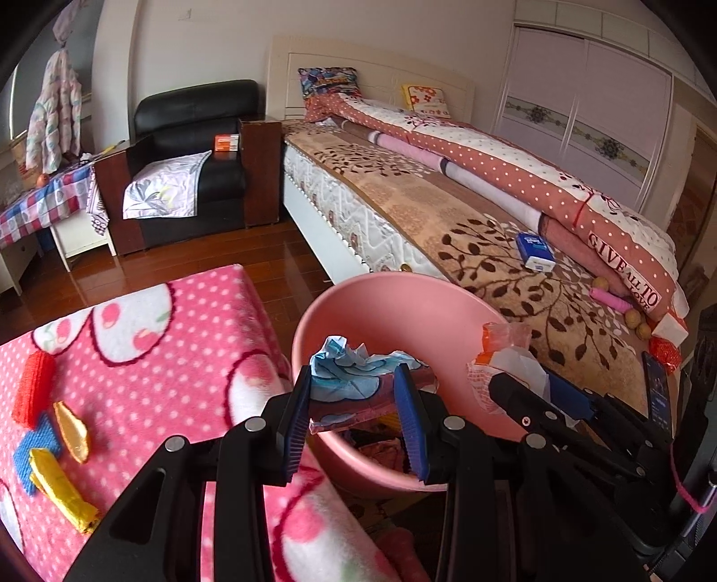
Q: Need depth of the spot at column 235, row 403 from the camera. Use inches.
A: Somewhere near 7.6 inches.
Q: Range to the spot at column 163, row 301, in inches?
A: It's about 9.8 inches away.
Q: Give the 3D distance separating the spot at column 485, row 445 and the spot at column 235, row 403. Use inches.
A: approx 7.5 inches
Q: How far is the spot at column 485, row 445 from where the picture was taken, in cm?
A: I'd estimate 6.3 centimeters.
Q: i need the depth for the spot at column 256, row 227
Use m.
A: The camera is 1.321 meters from the spot at column 256, row 227.
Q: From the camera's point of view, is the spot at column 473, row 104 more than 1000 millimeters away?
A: yes
